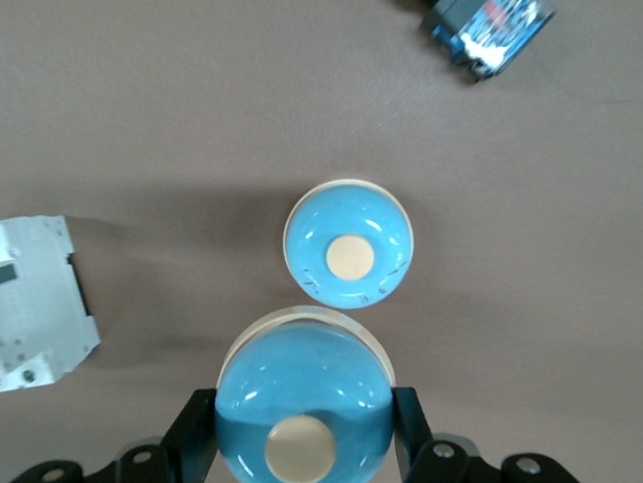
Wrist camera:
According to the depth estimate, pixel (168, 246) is 233 mm from the camera.
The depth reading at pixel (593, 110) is 208 mm.
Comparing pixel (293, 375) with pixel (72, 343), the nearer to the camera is pixel (293, 375).
